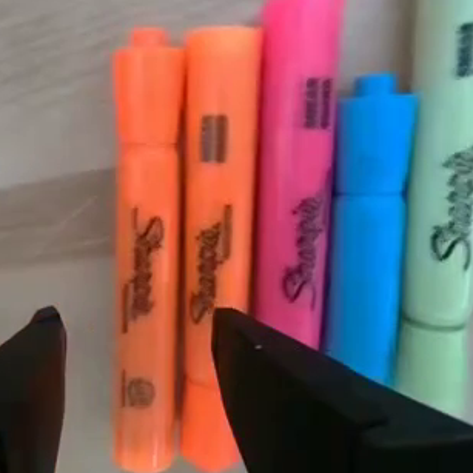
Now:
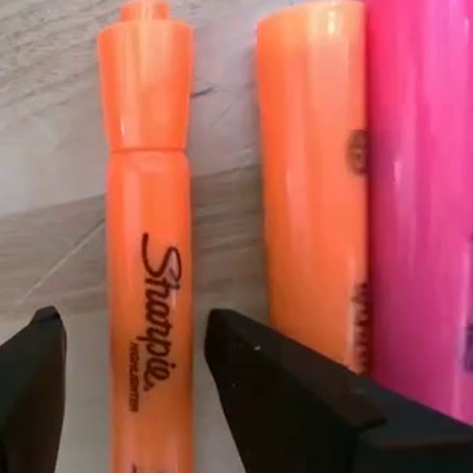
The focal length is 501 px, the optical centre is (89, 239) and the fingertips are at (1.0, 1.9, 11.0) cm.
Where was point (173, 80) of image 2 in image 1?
[168, 94]
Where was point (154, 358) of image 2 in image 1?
[139, 296]
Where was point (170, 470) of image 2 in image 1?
[149, 375]
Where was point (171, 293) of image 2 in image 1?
[153, 250]
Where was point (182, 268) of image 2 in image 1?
[165, 233]
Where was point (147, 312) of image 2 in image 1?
[135, 263]
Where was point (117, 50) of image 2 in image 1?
[128, 69]
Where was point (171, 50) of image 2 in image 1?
[167, 70]
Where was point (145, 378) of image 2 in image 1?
[132, 310]
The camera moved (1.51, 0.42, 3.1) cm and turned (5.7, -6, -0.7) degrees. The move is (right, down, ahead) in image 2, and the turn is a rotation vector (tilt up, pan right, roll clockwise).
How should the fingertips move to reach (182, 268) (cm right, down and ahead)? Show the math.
Same point in image 1: (165, 233)
Lens distortion: small
Corrected for the turn = (165, 233) rotated by (-5.7, 6, 0.7) degrees = (220, 285)
Shift in x = 220 - 182 = 38 px
Pixels from centre = 220 - 89 = 131 px
Depth = (focal length · move right - pixels from centre · move ahead) / shift = (501 · 1.51 - 131 · 3.1) / 38 = (756.51 - 406.1) / 38 = 350.41 / 38 = 9.2 cm
Right of the camera = (x - centre x) · depth / focal length = (182 - 89) · 9.2 / 501 = 1.7 cm
Down from the camera = (y - centre y) · depth / focal length = (268 - 239) · 9.2 / 501 = 0.5 cm
From the fingertips = (right, down, depth) - fingertips = (1.7, 0.5, 9.2) - (1.0, 1.9, 11.0) = (0.7, -1.4, -1.8) cm
Between the fingers? no
